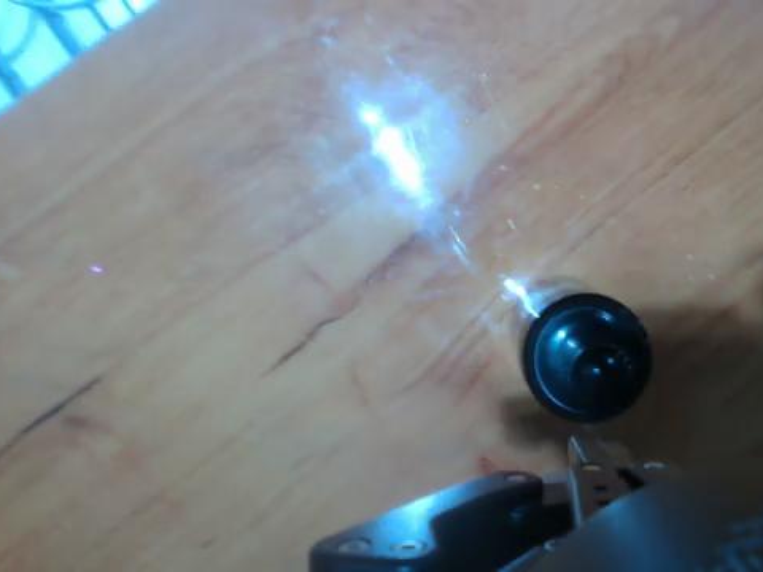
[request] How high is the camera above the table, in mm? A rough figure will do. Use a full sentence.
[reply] The lens's height over the table is 459mm.
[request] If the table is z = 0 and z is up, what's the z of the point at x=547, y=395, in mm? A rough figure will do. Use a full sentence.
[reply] Relative to the table, the height of the point at x=547, y=395 is 115mm.
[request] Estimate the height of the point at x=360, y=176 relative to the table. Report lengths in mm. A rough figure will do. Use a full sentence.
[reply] Relative to the table, the height of the point at x=360, y=176 is 0mm.
